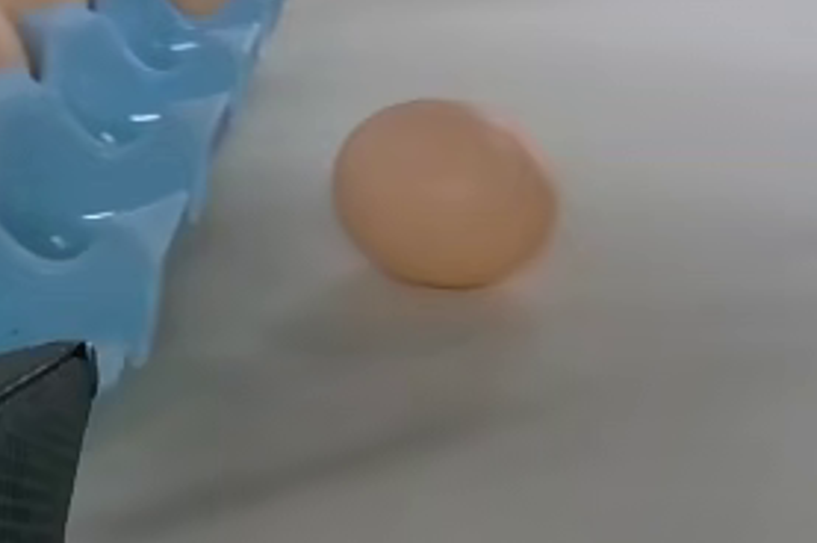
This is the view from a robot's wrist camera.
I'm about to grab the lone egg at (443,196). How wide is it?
~4.8 centimeters
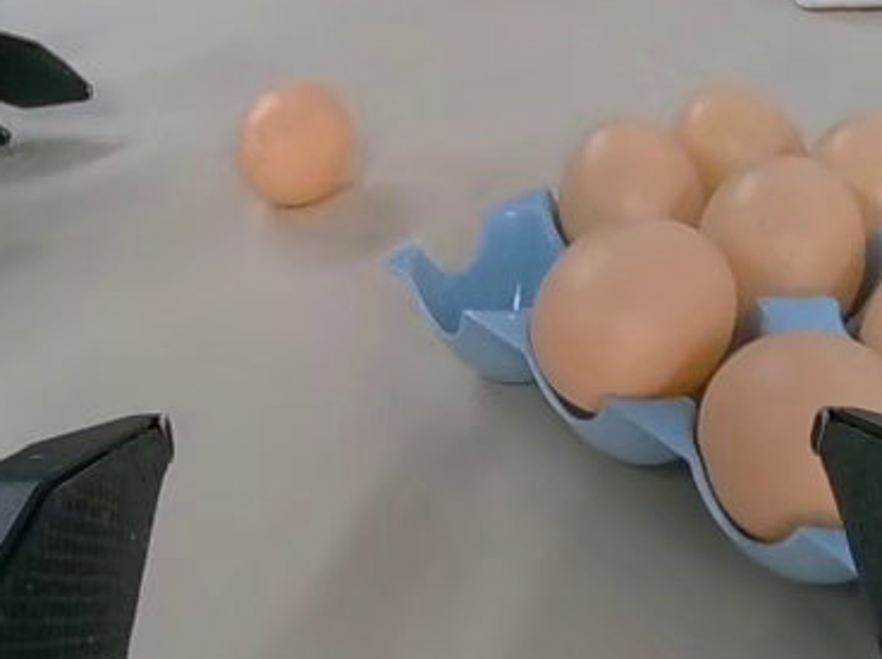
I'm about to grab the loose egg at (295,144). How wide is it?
~4.2 centimeters
